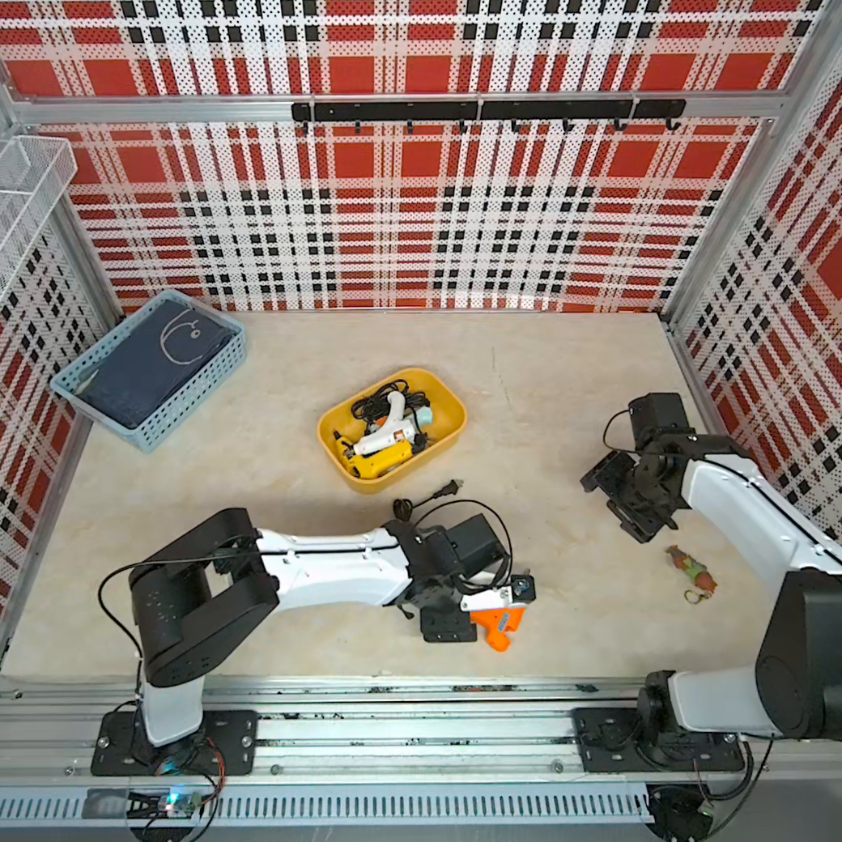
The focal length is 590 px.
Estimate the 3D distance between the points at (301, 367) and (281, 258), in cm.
22.5
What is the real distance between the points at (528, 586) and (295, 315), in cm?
75.6
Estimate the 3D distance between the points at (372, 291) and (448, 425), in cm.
37.5
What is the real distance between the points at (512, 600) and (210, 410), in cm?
62.6
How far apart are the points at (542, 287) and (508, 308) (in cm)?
8.3
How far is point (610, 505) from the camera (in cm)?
80.8
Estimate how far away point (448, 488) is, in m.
0.965
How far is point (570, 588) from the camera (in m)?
0.878
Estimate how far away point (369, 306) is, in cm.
130.6
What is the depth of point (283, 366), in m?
1.155
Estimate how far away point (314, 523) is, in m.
0.980
